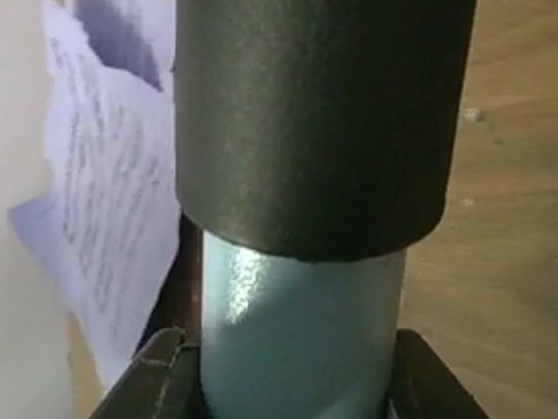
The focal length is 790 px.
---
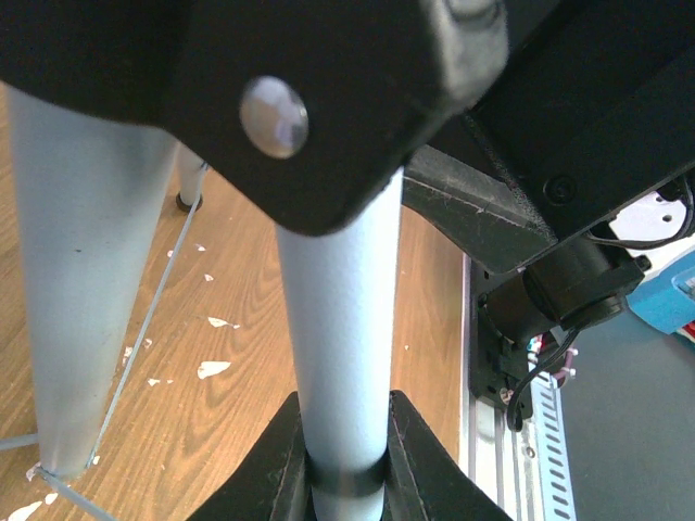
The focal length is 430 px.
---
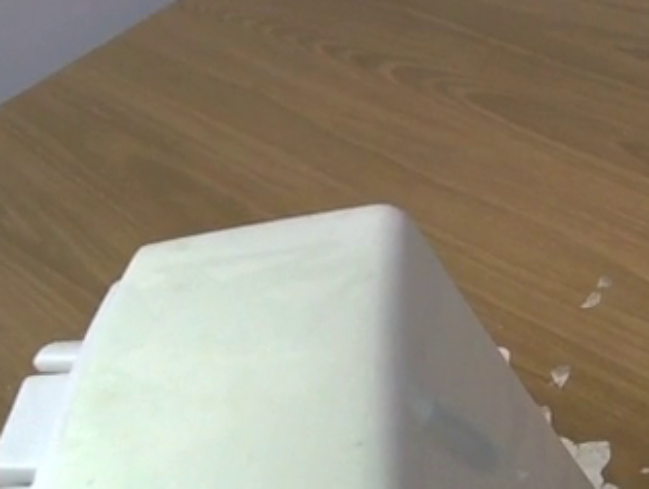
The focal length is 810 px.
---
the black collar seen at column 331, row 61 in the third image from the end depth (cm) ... 6
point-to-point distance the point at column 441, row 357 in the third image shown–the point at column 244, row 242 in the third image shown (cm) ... 2
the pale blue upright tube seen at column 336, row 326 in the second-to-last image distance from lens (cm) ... 5
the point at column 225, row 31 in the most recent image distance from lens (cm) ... 57
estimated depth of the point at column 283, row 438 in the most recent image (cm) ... 5
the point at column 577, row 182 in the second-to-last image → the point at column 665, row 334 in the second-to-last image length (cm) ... 73
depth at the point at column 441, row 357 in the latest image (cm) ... 7
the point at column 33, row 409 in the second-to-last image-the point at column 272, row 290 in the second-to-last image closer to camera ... point at column 33, row 409 in the second-to-last image
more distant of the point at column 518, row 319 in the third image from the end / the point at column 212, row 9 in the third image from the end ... point at column 518, row 319 in the third image from the end
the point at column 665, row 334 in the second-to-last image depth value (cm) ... 67
